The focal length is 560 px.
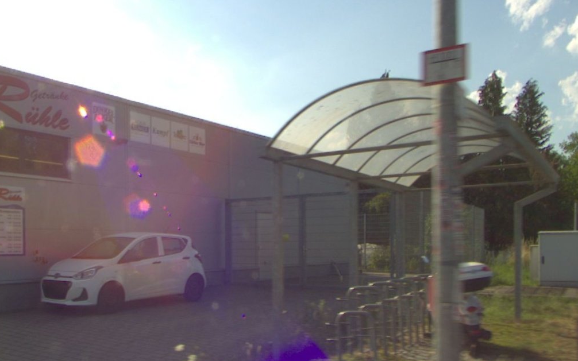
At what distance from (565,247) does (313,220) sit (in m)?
8.36

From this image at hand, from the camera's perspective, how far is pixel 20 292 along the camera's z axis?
34.4 feet

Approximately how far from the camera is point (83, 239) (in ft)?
39.7

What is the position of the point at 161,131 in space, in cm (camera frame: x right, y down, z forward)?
(-333, -126, 1462)

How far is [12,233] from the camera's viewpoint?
416 inches

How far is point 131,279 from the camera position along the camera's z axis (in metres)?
10.5

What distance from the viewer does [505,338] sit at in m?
8.50

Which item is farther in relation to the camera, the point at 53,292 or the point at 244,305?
the point at 244,305

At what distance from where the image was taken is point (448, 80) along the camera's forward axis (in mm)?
3464

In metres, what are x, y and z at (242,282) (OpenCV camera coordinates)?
(-1.42, 2.98, 17.09)

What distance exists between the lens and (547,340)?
840cm

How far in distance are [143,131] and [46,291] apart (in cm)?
520

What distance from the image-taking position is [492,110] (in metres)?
5.55

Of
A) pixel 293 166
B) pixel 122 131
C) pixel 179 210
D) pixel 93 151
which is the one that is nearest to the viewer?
pixel 293 166

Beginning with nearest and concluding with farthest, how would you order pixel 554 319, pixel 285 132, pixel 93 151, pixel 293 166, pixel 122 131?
pixel 285 132 → pixel 293 166 → pixel 554 319 → pixel 93 151 → pixel 122 131

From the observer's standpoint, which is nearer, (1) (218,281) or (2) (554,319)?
(2) (554,319)

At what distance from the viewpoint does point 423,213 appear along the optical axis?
15490 mm

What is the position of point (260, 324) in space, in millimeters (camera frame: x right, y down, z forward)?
(-469, 2287, 9196)

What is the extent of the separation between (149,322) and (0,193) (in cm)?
411

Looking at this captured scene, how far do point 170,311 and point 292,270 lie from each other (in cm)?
963

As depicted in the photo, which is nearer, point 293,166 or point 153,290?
point 293,166

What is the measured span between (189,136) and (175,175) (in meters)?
1.23

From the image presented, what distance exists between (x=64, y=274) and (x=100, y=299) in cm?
84
